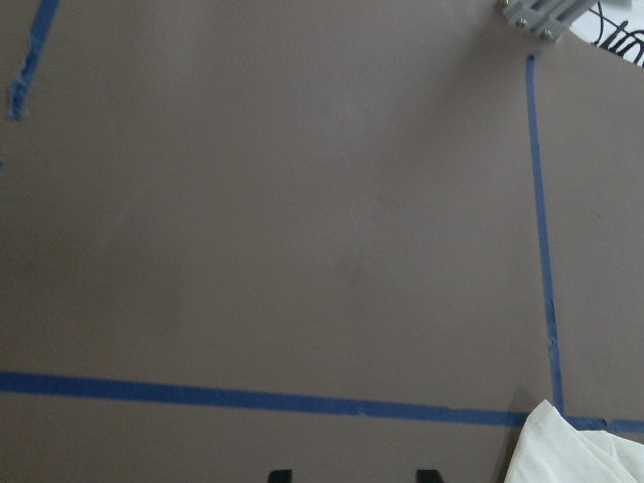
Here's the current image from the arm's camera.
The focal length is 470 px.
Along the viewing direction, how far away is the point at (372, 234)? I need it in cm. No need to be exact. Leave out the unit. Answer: 33
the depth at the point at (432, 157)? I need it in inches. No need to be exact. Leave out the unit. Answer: 15
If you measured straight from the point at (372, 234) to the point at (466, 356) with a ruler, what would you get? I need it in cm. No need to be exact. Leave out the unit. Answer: 11
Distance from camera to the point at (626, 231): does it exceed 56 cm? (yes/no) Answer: No.
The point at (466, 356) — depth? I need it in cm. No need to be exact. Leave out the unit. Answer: 33
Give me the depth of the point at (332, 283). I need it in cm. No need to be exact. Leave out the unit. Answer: 31
